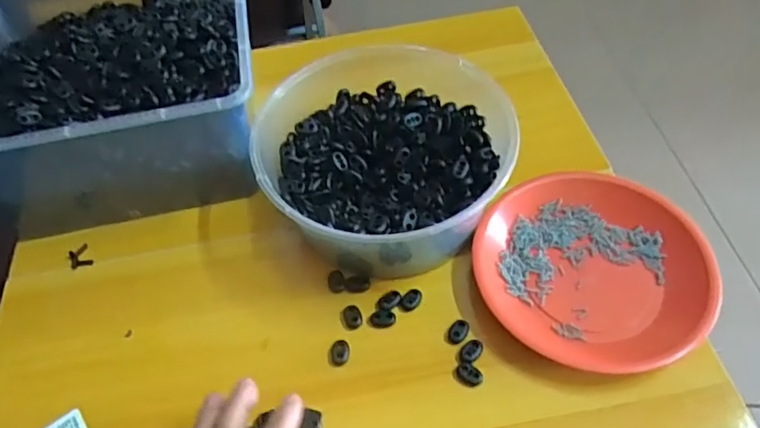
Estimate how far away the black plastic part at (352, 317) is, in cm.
49.3
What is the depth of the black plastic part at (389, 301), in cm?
50.0
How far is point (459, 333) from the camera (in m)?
0.48
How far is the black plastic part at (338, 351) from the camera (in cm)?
47.5
